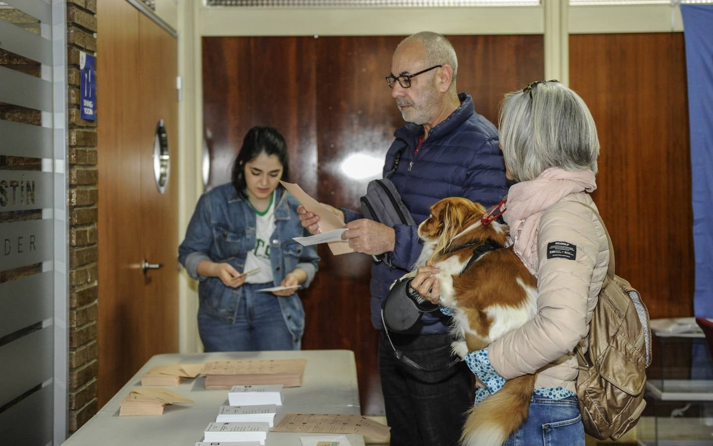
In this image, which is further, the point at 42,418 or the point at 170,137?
the point at 170,137

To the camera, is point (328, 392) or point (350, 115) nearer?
point (328, 392)

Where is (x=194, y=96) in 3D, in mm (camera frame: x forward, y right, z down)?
(3838, -935, -729)

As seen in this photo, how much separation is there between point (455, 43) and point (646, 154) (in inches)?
50.6

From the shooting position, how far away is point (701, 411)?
140 inches

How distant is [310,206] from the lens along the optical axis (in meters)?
2.34

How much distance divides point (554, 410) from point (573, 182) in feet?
1.74

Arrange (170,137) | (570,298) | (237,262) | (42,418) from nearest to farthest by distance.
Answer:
(570,298) → (42,418) → (237,262) → (170,137)

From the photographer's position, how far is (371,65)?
3865mm

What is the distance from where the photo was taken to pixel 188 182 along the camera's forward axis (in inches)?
151

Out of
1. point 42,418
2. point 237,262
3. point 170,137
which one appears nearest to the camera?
point 42,418

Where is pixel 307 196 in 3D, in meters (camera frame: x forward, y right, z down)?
(2.27, -0.17, -0.09)

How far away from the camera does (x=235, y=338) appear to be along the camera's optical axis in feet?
9.73

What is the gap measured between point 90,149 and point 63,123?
0.62 ft

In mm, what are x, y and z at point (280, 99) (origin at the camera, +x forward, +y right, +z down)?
(3889, -445, -724)

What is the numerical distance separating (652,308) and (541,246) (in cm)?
281

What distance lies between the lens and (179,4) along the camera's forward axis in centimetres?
375

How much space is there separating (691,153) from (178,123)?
2.89 m

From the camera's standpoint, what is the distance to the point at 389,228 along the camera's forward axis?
7.11 ft

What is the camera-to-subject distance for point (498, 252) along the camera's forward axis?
5.39 ft

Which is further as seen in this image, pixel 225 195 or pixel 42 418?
pixel 225 195

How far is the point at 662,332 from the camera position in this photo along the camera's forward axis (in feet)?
11.4

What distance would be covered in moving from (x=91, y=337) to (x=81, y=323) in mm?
116
